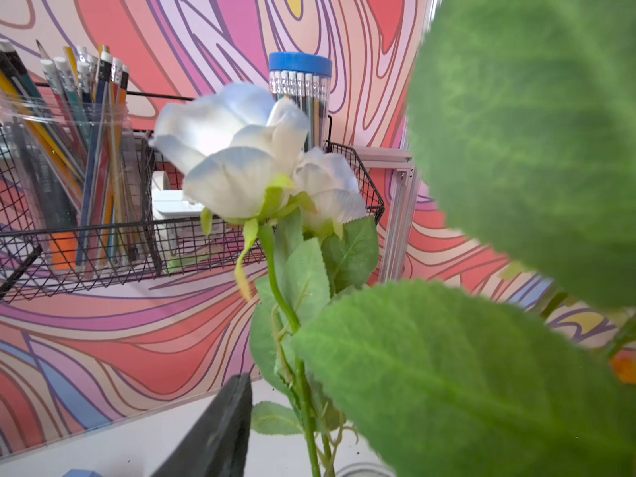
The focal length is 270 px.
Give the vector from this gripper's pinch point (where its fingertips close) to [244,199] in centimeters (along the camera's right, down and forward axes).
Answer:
(-3.9, -6.8, 3.6)

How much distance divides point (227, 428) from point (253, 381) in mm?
477

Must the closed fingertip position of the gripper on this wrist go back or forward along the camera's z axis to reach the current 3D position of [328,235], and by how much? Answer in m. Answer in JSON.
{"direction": "forward", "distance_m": 0.079}

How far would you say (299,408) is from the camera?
0.16m

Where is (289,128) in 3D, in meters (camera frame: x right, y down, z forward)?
(-0.013, -0.050, 0.129)

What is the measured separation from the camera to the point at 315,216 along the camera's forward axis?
0.17 meters

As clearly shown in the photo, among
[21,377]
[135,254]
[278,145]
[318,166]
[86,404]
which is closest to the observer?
[278,145]

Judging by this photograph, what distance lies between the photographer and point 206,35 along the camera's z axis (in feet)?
1.11

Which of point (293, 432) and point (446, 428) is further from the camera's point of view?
point (293, 432)

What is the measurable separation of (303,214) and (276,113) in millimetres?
59

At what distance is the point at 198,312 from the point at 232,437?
16.72 inches

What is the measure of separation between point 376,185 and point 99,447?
22.47 inches

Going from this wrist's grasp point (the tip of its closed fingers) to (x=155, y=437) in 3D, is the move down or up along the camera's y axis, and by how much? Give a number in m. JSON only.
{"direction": "down", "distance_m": 0.217}

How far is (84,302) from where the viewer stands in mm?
384

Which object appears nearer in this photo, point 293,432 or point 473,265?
point 293,432

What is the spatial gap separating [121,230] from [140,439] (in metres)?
0.30

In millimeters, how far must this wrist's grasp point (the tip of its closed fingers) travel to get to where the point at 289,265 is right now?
72

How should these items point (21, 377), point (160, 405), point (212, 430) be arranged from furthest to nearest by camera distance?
point (160, 405)
point (21, 377)
point (212, 430)

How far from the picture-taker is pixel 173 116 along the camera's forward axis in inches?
4.83

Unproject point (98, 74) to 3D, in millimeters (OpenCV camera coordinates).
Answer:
(-178, -125, 221)

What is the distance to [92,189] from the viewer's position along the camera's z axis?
24.3 centimetres

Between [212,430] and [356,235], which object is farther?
[356,235]

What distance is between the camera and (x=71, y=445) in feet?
1.23

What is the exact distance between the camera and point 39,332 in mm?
373

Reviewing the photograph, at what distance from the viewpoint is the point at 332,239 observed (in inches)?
6.86

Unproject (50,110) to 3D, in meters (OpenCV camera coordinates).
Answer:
(-0.202, -0.091, 0.208)

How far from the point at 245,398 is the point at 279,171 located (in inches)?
3.58
